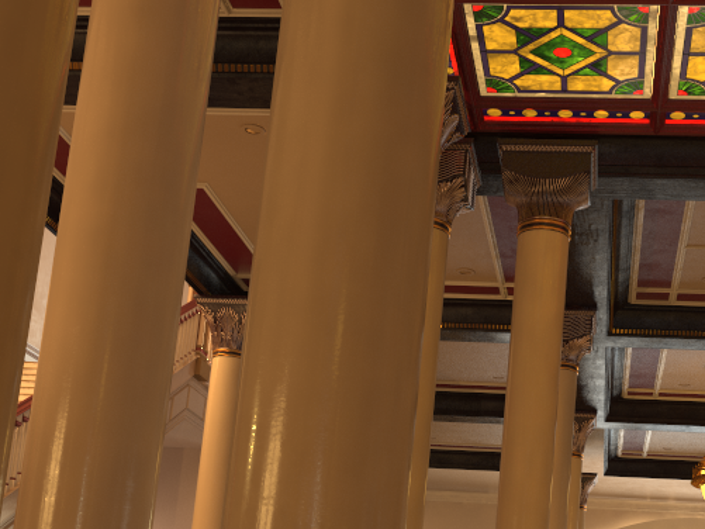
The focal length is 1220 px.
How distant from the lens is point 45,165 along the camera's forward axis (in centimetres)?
272

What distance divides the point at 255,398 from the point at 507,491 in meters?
5.68

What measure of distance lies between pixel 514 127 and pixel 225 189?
2.79 m

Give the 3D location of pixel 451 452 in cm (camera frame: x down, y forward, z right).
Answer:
(301, 1956, 161)

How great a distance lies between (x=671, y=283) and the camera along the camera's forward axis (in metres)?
11.5

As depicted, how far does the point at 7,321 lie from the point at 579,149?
6.17 metres

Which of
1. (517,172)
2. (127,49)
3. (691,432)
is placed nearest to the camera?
(127,49)

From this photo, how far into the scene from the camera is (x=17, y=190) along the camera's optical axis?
8.63ft

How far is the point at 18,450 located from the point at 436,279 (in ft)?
18.7

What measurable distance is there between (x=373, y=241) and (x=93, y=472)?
1219mm

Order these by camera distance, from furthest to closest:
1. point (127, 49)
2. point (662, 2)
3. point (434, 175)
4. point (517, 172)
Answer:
point (517, 172) > point (662, 2) > point (127, 49) > point (434, 175)

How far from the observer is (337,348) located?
2.27 m

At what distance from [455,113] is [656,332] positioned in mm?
5080

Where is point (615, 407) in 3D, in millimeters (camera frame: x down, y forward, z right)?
(1821, 15602, 3429)

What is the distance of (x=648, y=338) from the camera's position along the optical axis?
39.7 ft

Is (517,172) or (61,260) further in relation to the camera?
(517,172)

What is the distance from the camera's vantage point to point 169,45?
359 cm

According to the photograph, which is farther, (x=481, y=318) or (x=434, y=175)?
(x=481, y=318)

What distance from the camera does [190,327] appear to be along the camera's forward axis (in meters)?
16.9

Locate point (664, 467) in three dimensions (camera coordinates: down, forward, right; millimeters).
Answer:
(3176, 18861, 4988)

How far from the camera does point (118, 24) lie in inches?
142

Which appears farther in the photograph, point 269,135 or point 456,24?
point 456,24

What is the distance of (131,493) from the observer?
10.5 ft
